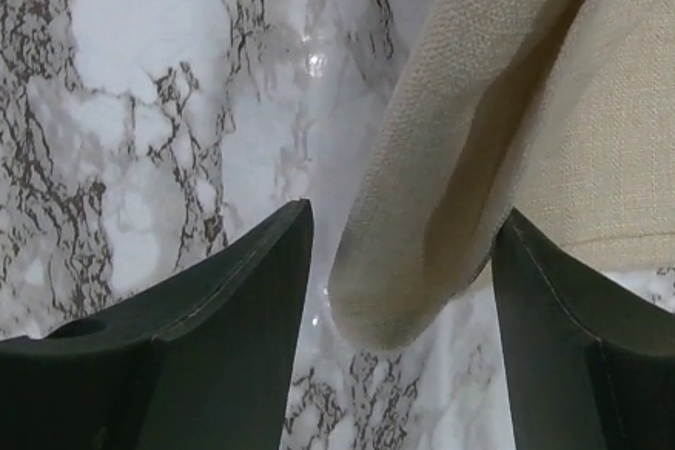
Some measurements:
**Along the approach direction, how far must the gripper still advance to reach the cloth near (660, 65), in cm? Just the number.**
4.8

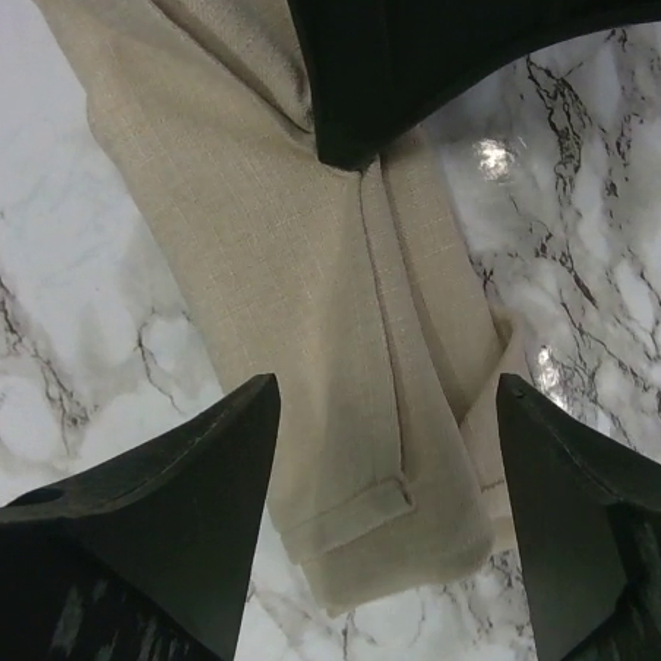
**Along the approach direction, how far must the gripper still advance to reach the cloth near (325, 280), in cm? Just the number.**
4.3

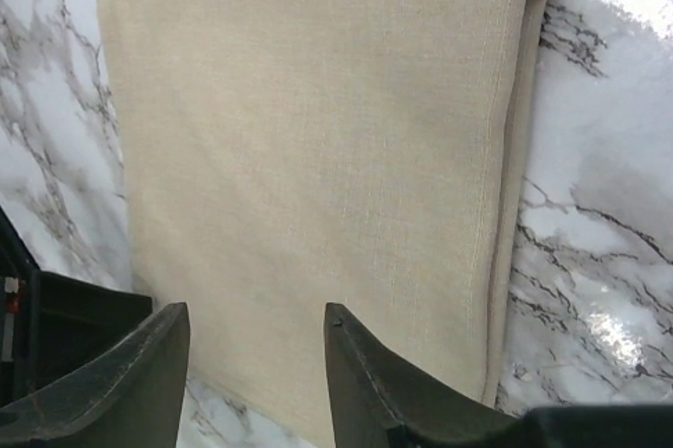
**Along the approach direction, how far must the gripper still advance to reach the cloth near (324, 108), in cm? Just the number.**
13.3

